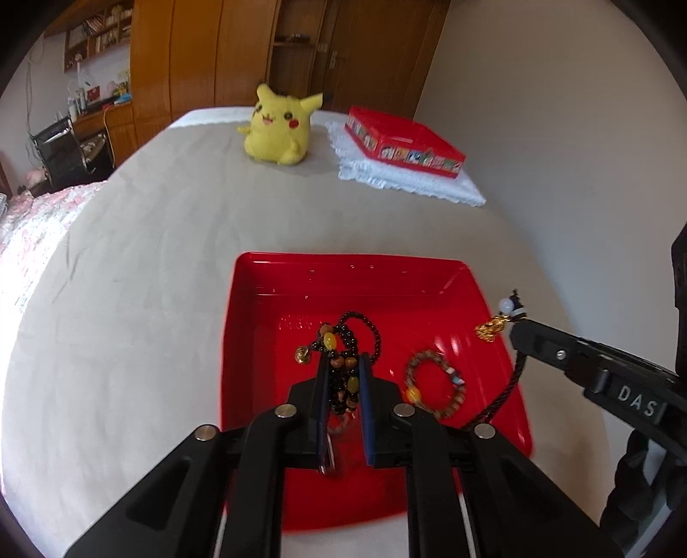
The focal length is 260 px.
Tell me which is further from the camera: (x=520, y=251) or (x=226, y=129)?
(x=226, y=129)

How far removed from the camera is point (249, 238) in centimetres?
33.2

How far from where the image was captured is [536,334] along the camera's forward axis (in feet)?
0.40

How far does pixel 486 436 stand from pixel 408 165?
1.865ft

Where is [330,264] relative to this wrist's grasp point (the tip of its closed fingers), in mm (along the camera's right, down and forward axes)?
(-13, -63, 131)

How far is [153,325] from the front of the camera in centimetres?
23.2

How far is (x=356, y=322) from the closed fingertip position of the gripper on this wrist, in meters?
0.16

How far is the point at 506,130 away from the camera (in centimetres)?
102.1

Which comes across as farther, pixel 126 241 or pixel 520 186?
pixel 520 186

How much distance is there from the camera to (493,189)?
121.6cm

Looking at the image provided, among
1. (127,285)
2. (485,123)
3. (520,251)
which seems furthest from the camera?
(485,123)

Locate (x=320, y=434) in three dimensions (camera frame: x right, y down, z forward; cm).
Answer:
(-0.7, 4.4, 7.4)

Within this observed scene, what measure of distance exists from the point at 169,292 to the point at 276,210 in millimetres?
201

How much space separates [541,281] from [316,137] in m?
0.63

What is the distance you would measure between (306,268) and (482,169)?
151.1 cm

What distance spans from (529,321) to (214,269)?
31.6cm

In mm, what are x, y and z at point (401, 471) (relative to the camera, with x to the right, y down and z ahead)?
(54, 166, 199)

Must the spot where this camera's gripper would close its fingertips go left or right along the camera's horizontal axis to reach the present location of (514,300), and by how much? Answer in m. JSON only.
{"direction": "right", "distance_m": 0.109}

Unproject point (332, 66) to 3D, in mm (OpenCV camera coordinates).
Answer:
(-100, -1951, 1658)

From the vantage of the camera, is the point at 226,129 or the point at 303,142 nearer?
the point at 303,142

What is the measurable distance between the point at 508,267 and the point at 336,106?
2.31 metres

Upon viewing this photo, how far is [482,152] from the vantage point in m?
1.26

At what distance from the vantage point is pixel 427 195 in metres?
0.51

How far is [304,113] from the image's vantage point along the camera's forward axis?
39.2 cm

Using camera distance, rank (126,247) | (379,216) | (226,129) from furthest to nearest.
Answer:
(226,129), (379,216), (126,247)

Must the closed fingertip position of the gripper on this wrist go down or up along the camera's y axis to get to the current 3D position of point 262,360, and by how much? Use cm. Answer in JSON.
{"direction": "down", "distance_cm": 3.2}

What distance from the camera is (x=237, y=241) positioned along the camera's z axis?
325mm
